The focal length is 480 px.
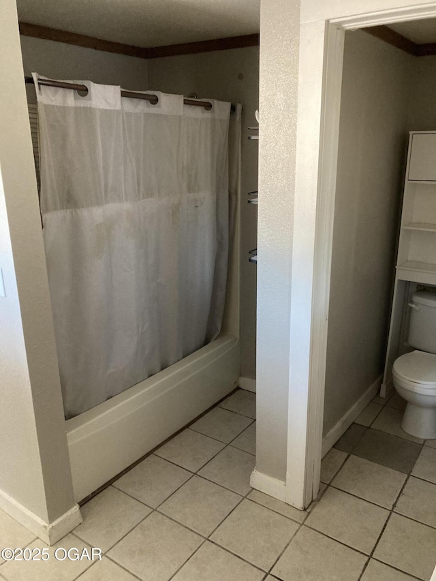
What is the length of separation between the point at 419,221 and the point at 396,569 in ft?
6.31

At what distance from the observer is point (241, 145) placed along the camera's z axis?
2.94m

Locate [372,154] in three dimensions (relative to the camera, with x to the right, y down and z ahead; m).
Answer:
(0.80, -0.71, 2.50)

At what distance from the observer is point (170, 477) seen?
2.42 meters

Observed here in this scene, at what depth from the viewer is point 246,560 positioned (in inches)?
75.9

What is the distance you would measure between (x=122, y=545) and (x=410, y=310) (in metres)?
2.20

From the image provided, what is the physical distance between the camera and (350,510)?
2.19 meters

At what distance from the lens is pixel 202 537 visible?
80.5 inches

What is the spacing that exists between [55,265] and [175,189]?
2.71ft

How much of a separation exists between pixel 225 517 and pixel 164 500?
0.31 metres

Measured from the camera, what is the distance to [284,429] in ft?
7.14

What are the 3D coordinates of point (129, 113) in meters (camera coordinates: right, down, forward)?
(-0.41, -0.83, 2.24)

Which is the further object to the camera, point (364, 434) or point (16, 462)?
point (364, 434)

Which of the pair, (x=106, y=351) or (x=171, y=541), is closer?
(x=171, y=541)

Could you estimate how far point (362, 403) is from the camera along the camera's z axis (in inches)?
118

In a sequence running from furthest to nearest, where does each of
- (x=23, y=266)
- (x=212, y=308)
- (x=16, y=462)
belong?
(x=212, y=308), (x=16, y=462), (x=23, y=266)

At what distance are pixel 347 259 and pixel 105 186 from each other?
1250 mm

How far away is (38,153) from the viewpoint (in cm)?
197

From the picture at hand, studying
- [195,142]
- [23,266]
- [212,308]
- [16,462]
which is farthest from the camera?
[212,308]

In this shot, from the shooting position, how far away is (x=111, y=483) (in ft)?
7.79

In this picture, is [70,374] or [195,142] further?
[195,142]

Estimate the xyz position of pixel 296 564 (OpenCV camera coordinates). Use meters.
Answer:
(0.31, 1.09, 1.91)

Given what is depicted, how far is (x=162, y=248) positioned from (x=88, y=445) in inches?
41.6
